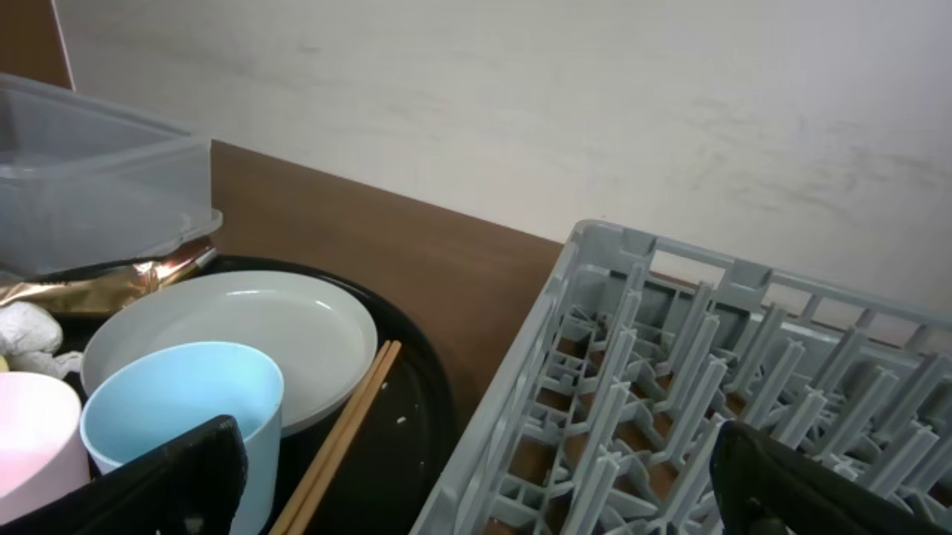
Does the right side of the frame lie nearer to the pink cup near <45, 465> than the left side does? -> No.
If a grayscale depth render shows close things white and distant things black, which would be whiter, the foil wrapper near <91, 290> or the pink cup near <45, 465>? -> The pink cup.
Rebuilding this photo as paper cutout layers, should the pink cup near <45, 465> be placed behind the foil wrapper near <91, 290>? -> No.
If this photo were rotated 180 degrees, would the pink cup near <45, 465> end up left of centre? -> No.
